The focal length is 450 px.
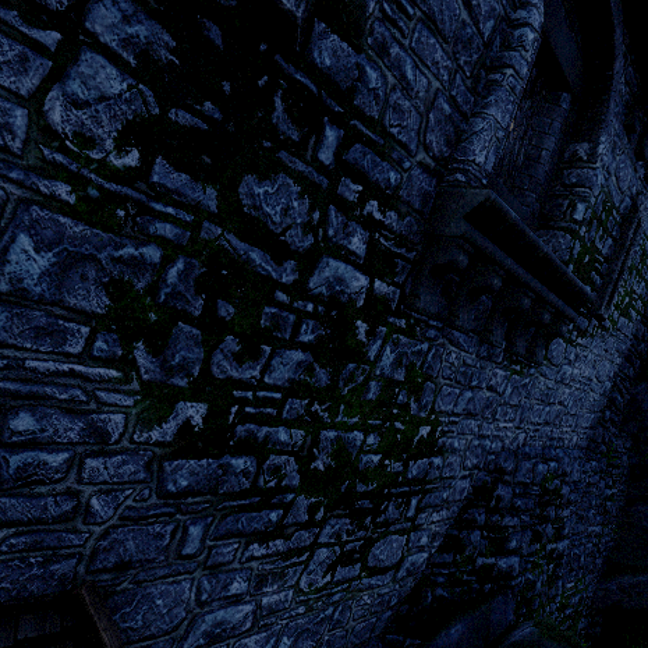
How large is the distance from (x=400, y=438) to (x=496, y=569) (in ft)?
14.7

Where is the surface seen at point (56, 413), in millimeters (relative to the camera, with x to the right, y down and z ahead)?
(-1698, 572, 2825)

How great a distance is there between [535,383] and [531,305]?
2.25 meters

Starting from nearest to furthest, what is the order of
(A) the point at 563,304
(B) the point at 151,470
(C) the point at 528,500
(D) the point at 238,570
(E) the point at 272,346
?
(B) the point at 151,470 < (E) the point at 272,346 < (D) the point at 238,570 < (A) the point at 563,304 < (C) the point at 528,500

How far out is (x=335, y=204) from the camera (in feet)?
12.9

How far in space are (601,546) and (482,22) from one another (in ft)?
46.0

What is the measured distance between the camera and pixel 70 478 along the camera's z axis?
2.98 m

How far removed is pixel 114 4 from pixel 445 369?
499 centimetres

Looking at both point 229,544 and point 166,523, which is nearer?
point 166,523

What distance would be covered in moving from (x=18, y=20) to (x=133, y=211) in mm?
1038

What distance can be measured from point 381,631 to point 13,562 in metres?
5.65

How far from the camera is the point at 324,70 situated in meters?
3.51

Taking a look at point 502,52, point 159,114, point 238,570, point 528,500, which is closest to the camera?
point 159,114

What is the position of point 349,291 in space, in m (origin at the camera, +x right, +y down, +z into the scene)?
(0.24, -0.30, 4.31)

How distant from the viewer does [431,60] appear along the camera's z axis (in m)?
4.26

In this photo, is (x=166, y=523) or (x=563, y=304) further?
(x=563, y=304)

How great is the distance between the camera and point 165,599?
3.77 meters

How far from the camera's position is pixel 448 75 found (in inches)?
176

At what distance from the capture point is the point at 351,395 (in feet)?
15.5

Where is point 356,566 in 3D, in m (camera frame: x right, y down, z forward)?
(0.41, 3.13, 5.68)

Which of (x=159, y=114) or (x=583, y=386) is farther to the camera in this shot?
(x=583, y=386)

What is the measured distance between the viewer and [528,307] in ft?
20.0

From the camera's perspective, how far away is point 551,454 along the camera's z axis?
9447 mm
